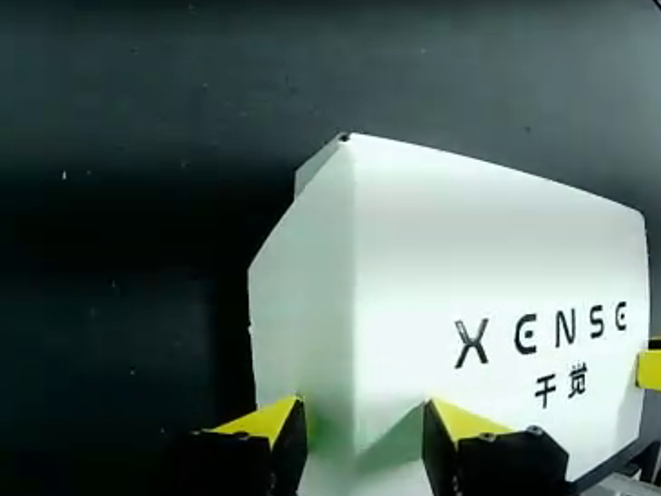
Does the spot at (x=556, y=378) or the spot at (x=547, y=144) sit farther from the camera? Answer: the spot at (x=547, y=144)
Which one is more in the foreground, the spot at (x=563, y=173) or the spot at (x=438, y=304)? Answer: the spot at (x=438, y=304)
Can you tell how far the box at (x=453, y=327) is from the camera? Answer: 10.8 cm
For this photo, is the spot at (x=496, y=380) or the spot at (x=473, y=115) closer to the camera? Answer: the spot at (x=496, y=380)
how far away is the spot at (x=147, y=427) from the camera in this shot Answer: 11.6 cm
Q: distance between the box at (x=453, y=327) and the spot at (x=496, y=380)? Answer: 2.7 cm
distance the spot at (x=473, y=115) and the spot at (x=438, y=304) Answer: 11.8 cm
